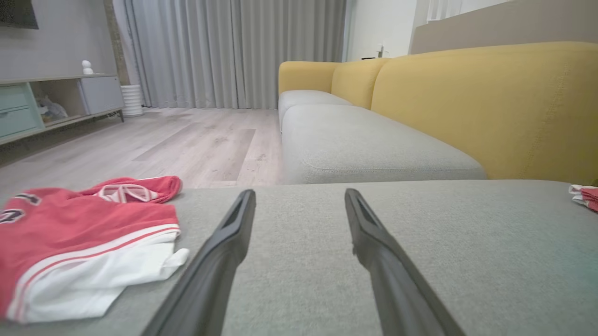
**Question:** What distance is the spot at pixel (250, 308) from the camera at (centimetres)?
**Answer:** Approx. 18.6 cm

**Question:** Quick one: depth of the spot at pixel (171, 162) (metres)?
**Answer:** Approx. 1.460 m

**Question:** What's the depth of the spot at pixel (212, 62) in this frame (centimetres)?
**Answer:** Approx. 318.5 cm

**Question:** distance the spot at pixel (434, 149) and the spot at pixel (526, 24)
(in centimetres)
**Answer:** Approx. 73.4 cm

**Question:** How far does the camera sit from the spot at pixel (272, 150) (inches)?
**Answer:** Approx. 68.2 in

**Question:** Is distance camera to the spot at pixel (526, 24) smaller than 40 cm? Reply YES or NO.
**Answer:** NO

